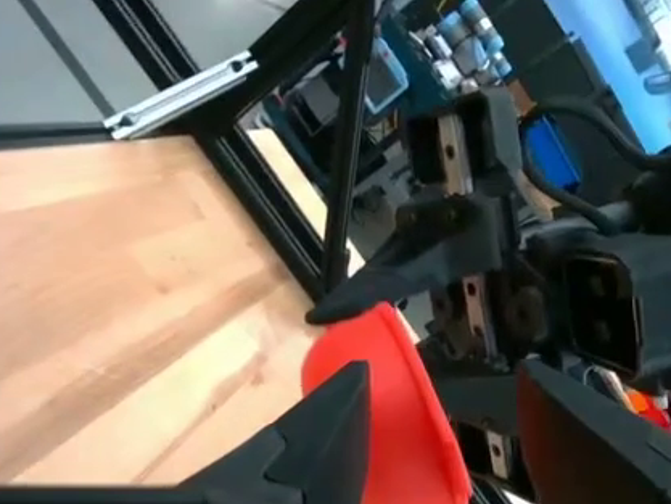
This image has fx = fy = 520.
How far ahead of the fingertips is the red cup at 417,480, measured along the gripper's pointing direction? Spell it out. two centimetres
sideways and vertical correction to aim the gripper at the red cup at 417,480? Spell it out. zero centimetres left, four centimetres down
